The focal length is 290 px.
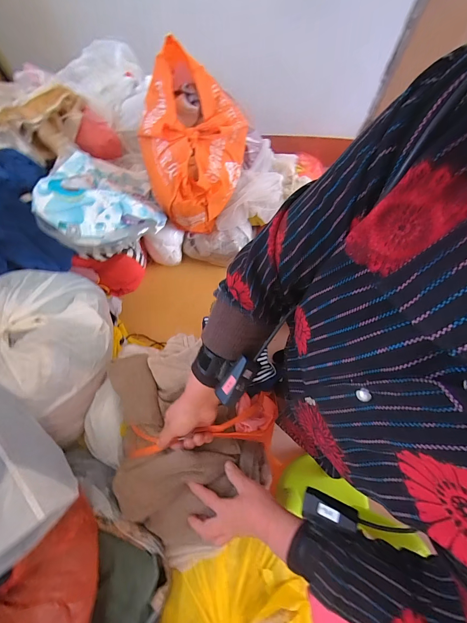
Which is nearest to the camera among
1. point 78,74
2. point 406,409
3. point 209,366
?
point 406,409

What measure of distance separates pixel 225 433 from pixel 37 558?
0.978ft

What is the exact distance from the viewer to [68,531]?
0.41 metres

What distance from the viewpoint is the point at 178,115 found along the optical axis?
673 mm

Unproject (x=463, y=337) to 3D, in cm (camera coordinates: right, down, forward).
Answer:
(12.3, 1.4, 15.4)

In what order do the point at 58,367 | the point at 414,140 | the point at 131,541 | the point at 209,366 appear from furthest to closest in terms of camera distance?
the point at 58,367, the point at 131,541, the point at 209,366, the point at 414,140

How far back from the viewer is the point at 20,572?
370 mm

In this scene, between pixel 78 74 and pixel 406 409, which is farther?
pixel 78 74

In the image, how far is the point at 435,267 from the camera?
6.82 inches

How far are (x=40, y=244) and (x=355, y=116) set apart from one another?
1.94m

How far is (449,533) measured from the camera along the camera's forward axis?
20.5cm

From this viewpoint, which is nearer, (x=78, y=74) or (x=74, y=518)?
(x=74, y=518)

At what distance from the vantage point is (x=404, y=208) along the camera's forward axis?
0.18 m

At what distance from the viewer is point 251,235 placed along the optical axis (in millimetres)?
870

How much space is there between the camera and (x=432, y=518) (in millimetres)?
218

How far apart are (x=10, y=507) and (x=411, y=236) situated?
535 mm

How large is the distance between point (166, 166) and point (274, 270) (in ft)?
1.57

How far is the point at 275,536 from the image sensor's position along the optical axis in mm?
384

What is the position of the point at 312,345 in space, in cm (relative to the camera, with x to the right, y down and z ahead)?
(8.3, 3.6, 30.1)

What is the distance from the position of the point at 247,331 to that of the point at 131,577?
45.1 cm

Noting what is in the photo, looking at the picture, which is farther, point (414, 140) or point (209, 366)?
point (209, 366)

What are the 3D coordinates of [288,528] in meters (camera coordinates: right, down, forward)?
(0.074, 0.290, 0.383)

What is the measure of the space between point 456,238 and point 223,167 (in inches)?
24.91
